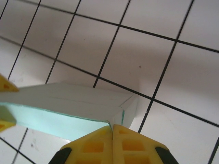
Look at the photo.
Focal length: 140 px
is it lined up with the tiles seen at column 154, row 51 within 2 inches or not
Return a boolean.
false

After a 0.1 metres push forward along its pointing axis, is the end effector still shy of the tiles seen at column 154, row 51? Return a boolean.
true

